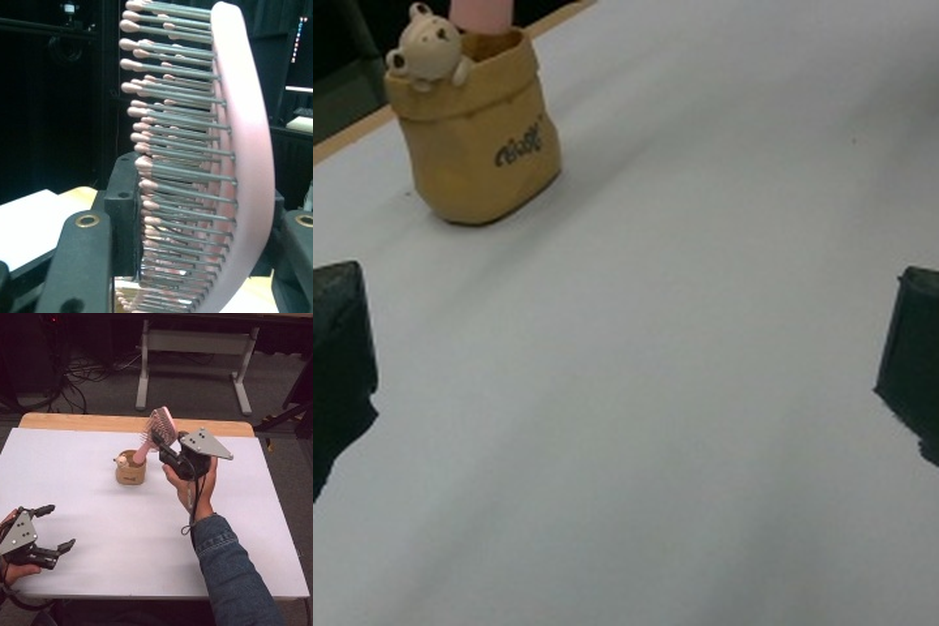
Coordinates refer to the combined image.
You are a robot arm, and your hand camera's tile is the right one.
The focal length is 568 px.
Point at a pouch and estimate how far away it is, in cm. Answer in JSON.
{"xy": [478, 124], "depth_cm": 27.3}
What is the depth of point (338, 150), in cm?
48.2
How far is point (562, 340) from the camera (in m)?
0.226
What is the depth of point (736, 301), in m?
0.223
